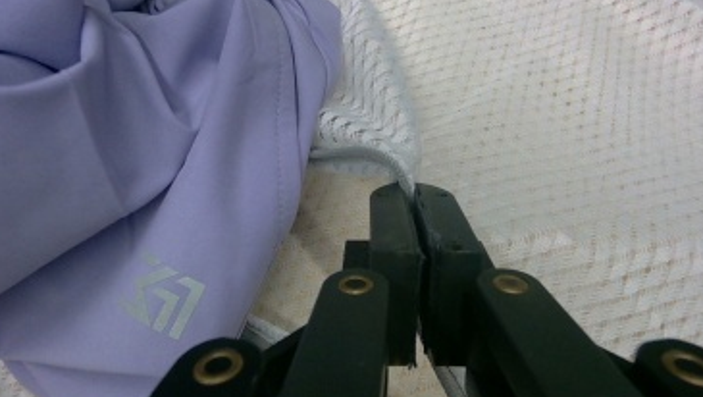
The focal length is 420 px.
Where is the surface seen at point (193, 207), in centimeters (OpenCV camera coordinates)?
(-4.8, 0.3, 13.1)

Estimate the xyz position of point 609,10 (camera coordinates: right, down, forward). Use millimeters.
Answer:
(119, -87, 185)

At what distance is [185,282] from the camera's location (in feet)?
0.419

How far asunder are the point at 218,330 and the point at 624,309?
0.139 m

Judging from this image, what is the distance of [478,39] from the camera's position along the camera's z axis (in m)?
0.186

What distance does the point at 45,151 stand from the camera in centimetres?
10.8

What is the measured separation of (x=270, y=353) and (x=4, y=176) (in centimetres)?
8.3

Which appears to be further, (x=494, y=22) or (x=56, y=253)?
(x=494, y=22)

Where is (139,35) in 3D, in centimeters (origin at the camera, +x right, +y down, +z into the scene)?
(-7.5, -5.8, 15.1)

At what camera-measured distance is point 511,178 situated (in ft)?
0.540

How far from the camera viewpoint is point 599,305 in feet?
0.484

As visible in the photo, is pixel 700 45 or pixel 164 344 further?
pixel 700 45

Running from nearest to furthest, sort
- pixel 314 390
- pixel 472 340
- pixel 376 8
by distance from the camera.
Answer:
1. pixel 314 390
2. pixel 472 340
3. pixel 376 8

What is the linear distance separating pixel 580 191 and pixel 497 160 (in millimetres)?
34

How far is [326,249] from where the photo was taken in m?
0.161

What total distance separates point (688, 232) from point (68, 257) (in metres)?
0.220

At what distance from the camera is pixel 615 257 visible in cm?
15.2

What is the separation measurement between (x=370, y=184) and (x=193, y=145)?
0.065 meters

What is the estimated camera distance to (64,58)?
0.407 feet

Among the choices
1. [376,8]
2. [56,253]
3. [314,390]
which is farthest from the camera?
[376,8]

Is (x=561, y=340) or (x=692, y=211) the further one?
(x=692, y=211)

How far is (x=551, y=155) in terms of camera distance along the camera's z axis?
16.7cm

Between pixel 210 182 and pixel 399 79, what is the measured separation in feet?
0.283
